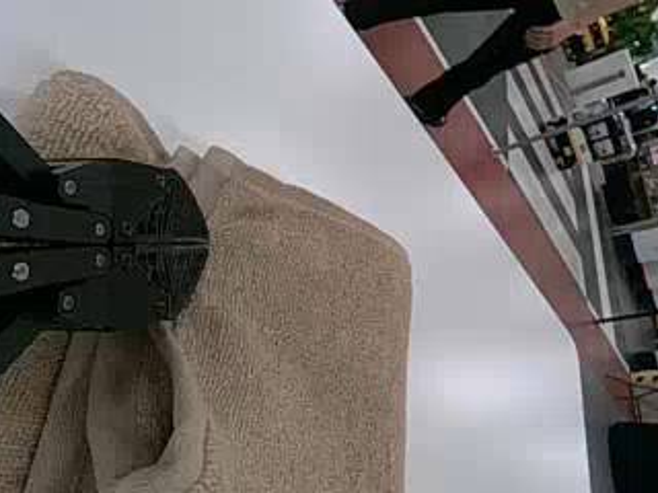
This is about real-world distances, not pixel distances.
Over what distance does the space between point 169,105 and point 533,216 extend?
4173mm

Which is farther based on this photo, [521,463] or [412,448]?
[521,463]

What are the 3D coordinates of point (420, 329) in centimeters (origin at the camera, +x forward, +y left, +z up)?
(37.2, -7.8, -7.0)

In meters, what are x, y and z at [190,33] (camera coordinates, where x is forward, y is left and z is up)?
(0.254, 0.078, 0.120)

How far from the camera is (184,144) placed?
9.28 inches

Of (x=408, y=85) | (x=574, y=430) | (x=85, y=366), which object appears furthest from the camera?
(x=408, y=85)

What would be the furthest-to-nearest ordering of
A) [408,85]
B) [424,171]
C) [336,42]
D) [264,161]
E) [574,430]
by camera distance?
[408,85], [574,430], [424,171], [336,42], [264,161]

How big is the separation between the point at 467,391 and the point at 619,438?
476.5 centimetres

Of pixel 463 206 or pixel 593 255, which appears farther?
pixel 593 255

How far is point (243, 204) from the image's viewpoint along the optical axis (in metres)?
0.24

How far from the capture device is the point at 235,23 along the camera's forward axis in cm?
28.2

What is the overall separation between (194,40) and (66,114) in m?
0.10

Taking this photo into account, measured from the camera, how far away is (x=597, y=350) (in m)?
4.79

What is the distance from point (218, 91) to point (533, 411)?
19.71 inches

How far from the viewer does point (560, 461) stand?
552 mm

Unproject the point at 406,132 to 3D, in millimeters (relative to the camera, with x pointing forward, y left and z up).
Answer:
(430, -76, 111)

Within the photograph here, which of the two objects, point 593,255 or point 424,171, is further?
point 593,255

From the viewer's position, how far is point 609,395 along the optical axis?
4719 millimetres

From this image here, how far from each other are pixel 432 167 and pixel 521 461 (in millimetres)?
329

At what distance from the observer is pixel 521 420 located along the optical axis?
49.1 centimetres

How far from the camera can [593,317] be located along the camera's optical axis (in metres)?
5.00

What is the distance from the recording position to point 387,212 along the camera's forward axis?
37.4 centimetres

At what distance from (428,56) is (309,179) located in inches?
113.06
